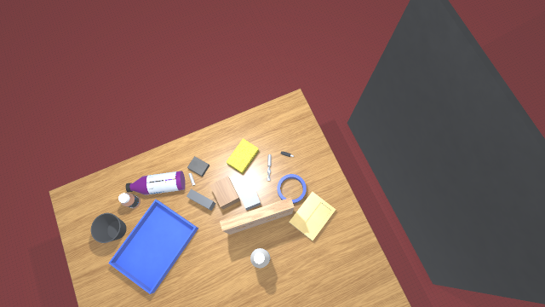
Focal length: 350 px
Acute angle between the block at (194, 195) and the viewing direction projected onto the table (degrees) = 58
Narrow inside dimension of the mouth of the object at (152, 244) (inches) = 6
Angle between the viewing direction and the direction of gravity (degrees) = 16
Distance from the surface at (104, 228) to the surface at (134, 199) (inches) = 5
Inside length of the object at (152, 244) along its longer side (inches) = 9
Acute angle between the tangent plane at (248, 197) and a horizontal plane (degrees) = 0
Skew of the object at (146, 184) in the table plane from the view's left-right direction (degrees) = 8
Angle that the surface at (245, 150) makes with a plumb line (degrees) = 90
